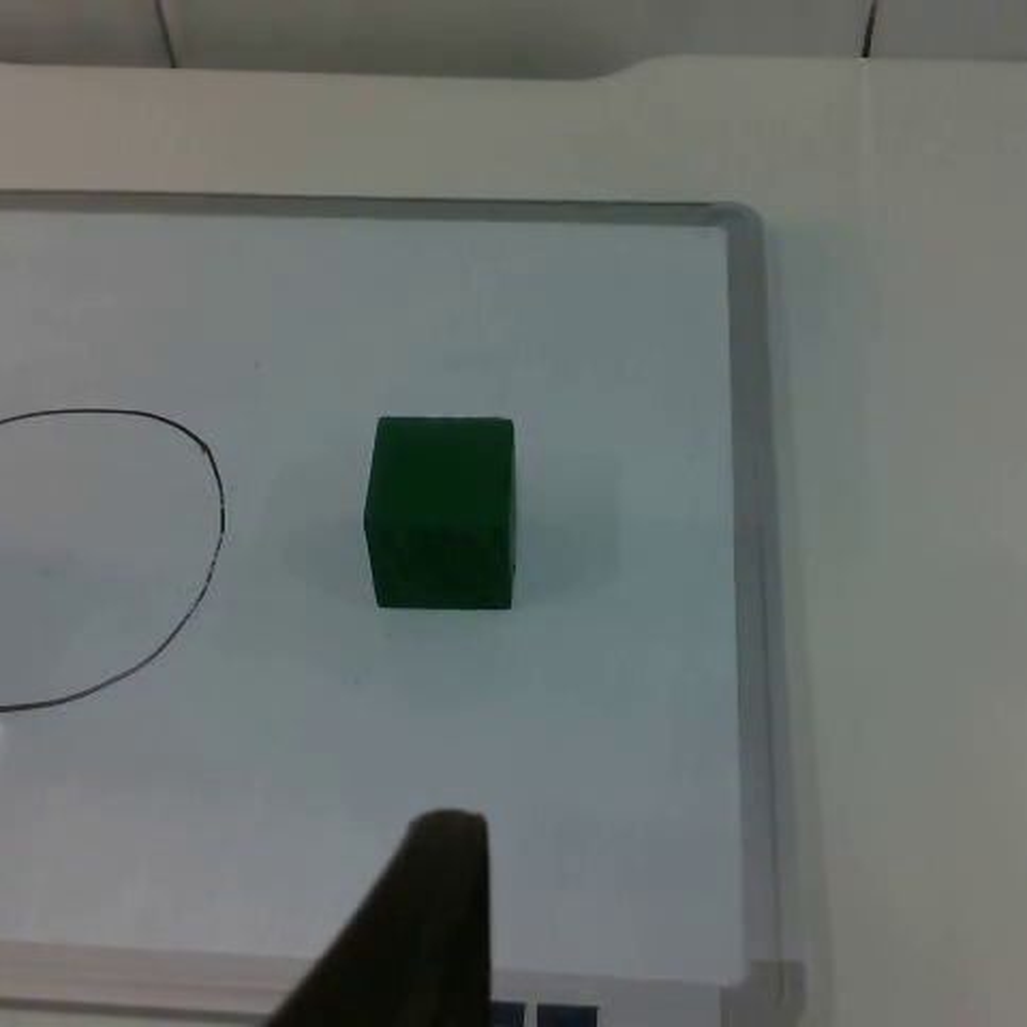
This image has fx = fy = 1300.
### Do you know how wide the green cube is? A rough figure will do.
approx. 0.05 metres

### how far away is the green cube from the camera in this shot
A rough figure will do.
approx. 0.45 metres

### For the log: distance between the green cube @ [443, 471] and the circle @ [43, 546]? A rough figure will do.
approx. 0.17 metres

